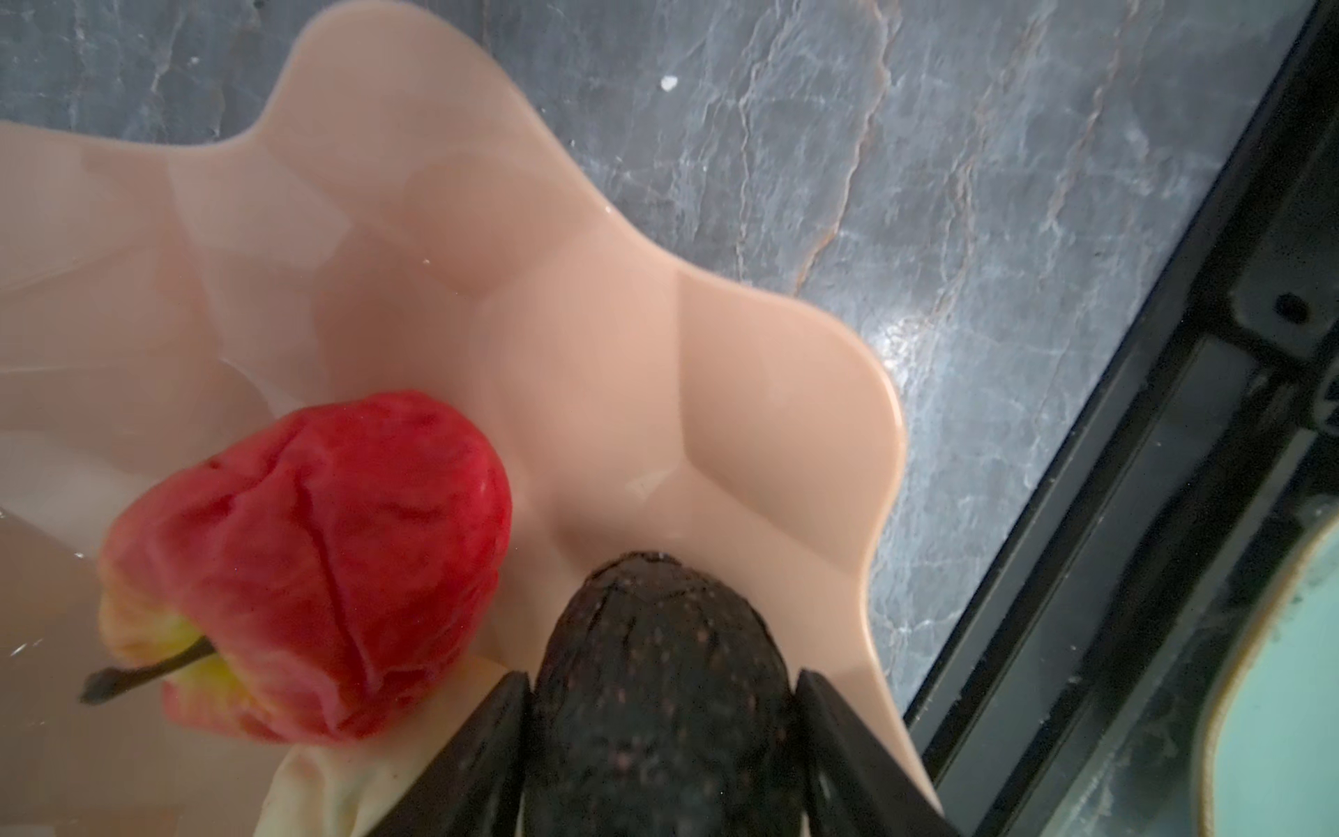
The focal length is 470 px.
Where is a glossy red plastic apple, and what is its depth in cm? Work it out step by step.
Position in the image: (311, 572)
Edges: (245, 439), (392, 724)
Apparent span = √((392 − 245)² + (724 − 439)²) = 321 px
Physical span ≈ 6.1 cm
Depth = focal length × physical span / apparent span = 470 × 6.1 / 321 = 8.9 cm
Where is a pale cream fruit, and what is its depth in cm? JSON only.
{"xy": [319, 790], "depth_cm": 10.0}
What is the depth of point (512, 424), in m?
0.14
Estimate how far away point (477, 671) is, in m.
0.12
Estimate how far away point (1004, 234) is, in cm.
14.2
